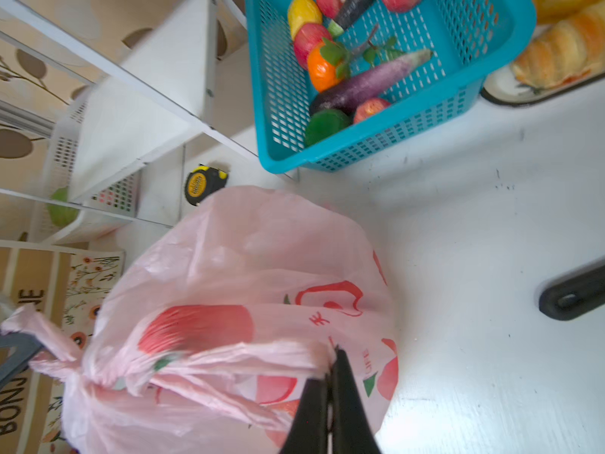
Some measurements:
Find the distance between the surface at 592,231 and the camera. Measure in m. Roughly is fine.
0.19 m

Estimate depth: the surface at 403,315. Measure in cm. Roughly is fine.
27 cm

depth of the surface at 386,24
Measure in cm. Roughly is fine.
35 cm

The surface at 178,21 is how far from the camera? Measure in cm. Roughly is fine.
33 cm

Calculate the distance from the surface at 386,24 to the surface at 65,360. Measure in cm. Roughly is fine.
50 cm

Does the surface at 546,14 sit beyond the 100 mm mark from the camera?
Yes

